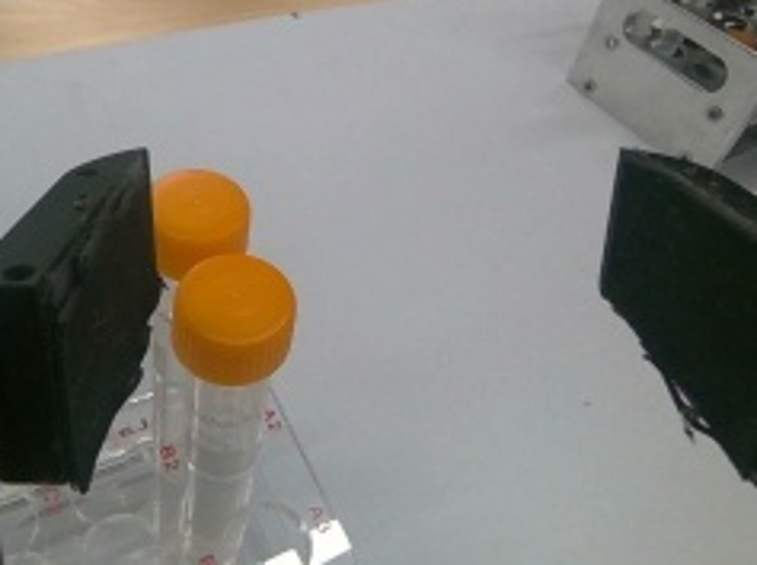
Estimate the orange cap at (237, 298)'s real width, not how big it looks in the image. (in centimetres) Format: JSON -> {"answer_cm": 1.9}
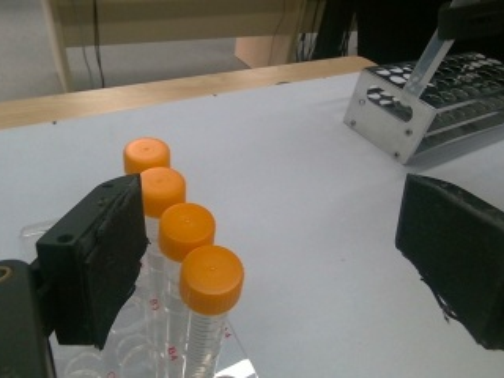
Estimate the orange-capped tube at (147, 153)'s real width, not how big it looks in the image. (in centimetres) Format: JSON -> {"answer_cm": 2.0}
